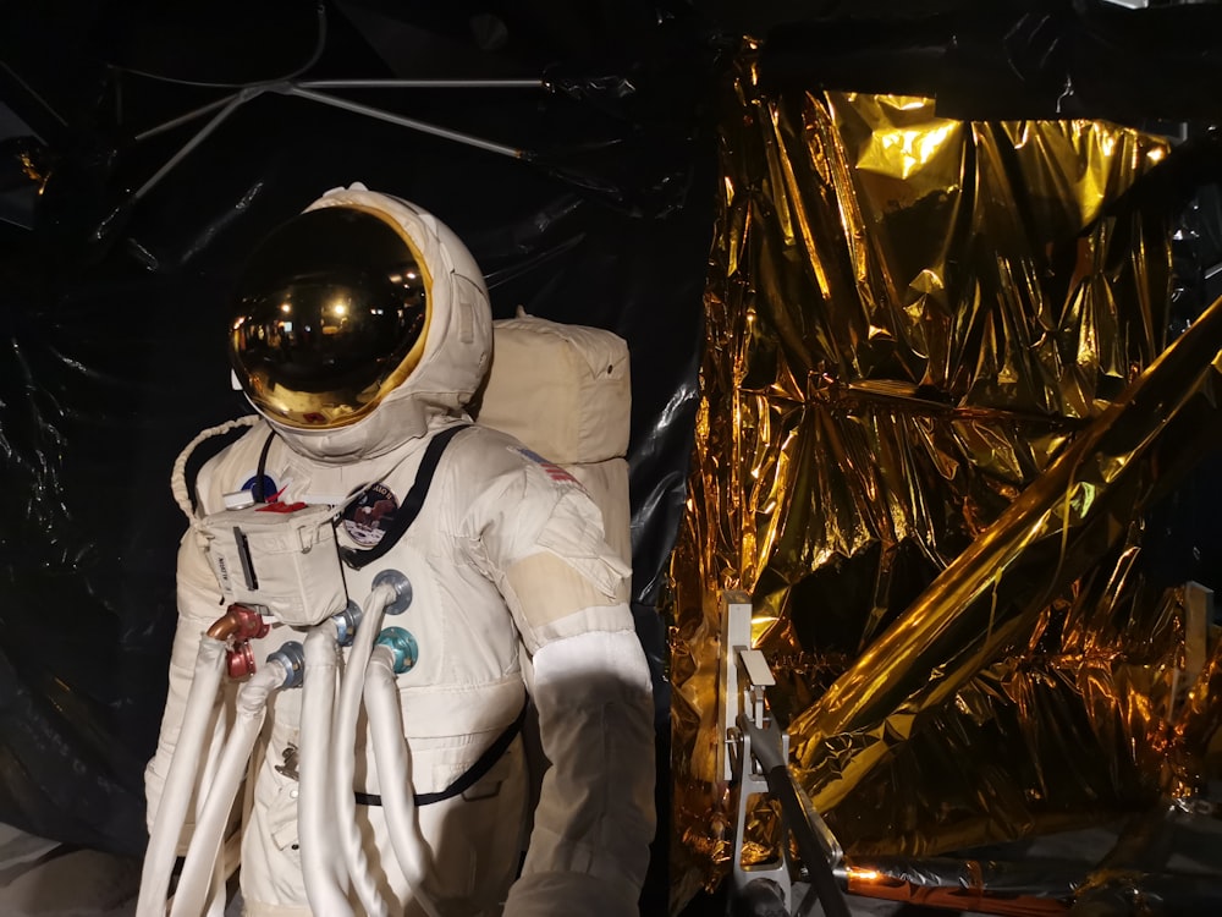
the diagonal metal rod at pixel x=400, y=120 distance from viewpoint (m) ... 1.97
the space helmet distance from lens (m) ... 1.34
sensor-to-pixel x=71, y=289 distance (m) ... 2.17
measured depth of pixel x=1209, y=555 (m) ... 2.10
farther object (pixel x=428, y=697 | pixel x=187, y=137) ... pixel x=187, y=137
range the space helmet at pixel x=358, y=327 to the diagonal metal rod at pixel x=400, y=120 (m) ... 0.80
